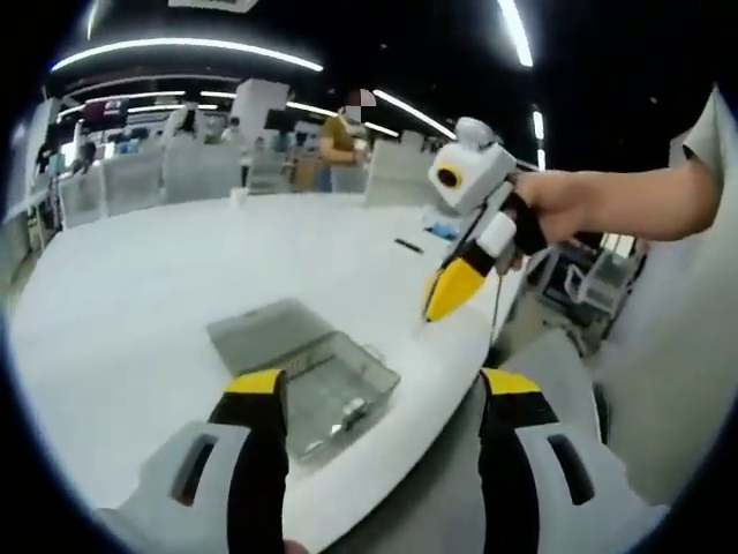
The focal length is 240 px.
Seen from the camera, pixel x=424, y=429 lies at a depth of 0.260 m.
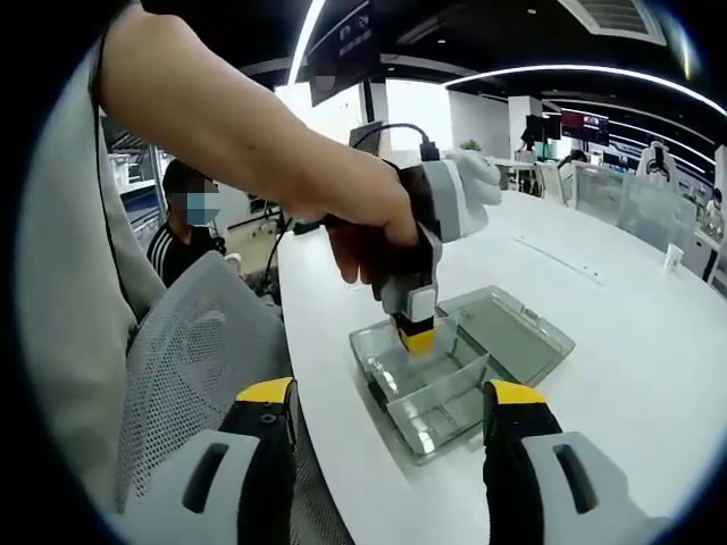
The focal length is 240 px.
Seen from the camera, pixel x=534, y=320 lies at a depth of 0.278 m.
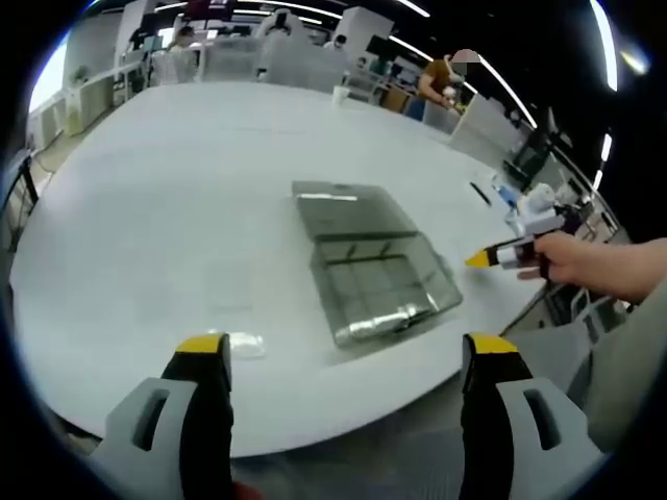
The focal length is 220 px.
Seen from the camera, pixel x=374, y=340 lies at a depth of 0.225 m.
